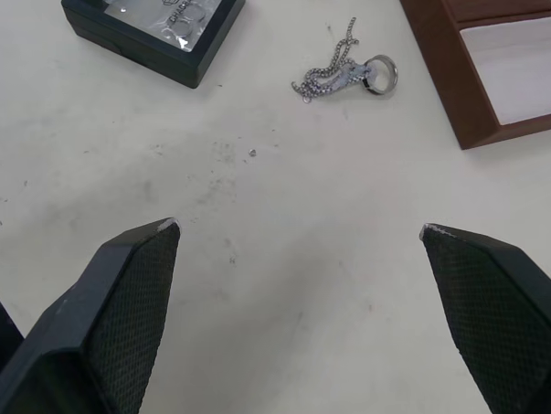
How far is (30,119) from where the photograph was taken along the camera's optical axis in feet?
0.514

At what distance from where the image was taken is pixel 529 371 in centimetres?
6.3

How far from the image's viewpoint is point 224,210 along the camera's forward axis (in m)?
0.167

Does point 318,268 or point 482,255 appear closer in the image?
point 482,255

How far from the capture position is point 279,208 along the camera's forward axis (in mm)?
173

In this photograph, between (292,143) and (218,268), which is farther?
(292,143)

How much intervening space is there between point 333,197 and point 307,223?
2.0 centimetres

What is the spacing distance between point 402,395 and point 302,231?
87 millimetres

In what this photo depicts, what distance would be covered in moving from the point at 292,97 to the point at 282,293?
10.2cm

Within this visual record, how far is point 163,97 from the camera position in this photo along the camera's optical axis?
173mm

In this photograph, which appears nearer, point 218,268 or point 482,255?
point 482,255

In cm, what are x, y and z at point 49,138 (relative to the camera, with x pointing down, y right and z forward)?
(-3.0, -10.0, 15.7)

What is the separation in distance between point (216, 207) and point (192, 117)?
0.046 m

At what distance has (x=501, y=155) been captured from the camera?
21.7cm

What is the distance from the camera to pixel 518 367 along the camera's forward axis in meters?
0.066

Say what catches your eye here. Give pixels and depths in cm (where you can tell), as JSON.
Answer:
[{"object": "loose case", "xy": [157, 23], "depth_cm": 17.9}, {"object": "tray", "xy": [496, 67], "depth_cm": 20.2}, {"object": "chain", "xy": [344, 69]}]

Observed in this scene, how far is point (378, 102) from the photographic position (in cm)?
20.2

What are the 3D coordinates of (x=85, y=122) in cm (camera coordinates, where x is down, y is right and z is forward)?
(-3.9, -8.7, 16.2)
